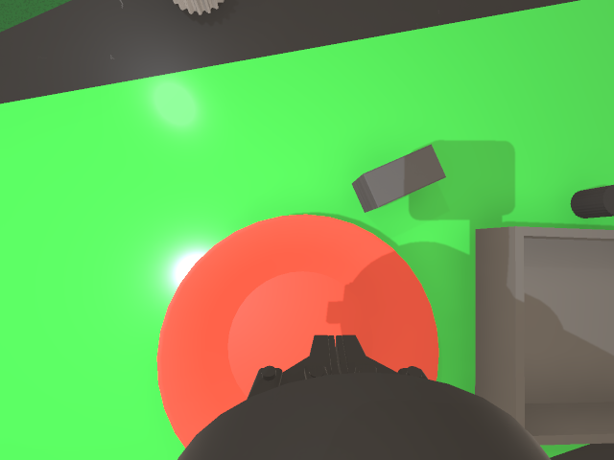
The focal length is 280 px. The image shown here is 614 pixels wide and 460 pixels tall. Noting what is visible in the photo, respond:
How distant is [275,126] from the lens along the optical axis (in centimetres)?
21.4

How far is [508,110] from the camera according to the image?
9.08 inches

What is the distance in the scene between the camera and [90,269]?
198 millimetres

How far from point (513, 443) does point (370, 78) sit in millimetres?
236

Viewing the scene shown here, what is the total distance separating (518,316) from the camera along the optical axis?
18.3 cm

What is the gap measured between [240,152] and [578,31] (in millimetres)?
304

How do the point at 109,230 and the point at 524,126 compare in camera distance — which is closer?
the point at 109,230

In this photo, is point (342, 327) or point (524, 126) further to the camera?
point (524, 126)

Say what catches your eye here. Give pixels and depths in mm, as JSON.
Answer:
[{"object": "cap", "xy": [594, 202], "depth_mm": 214}, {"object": "plate", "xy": [281, 311], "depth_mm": 204}, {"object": "block", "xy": [398, 178], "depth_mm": 186}]

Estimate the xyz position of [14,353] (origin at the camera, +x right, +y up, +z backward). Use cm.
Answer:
(-19.9, -8.4, -19.2)

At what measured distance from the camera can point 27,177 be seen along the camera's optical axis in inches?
7.76

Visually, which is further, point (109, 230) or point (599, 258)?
point (599, 258)

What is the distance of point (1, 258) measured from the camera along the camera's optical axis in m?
0.194

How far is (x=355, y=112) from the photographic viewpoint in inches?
8.64

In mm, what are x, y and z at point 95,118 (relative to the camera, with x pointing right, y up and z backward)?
(-152, 81, -203)

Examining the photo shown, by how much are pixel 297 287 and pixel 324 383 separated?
160 mm

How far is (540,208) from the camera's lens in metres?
0.229

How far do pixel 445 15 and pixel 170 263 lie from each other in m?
0.292
